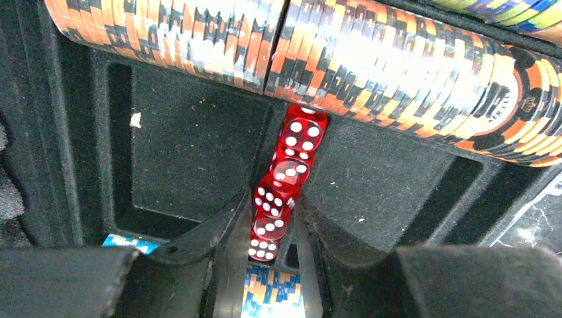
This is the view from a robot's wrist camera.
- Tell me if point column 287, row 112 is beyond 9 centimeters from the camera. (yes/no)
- yes
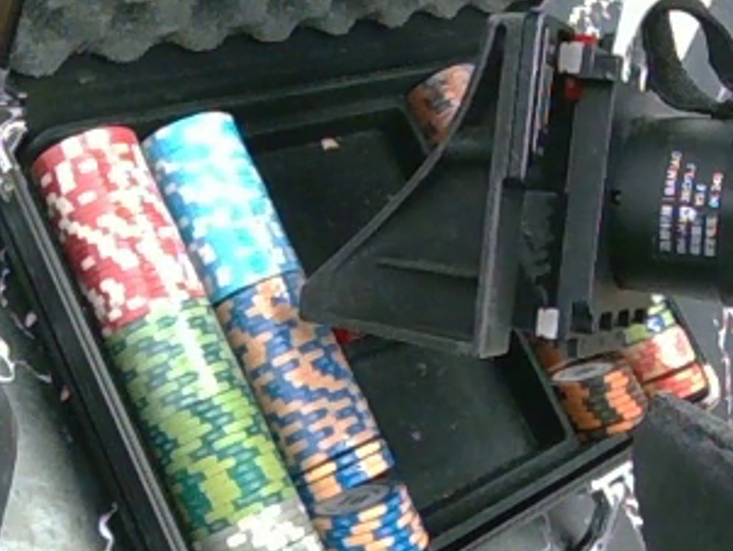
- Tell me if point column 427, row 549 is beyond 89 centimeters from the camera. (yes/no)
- no
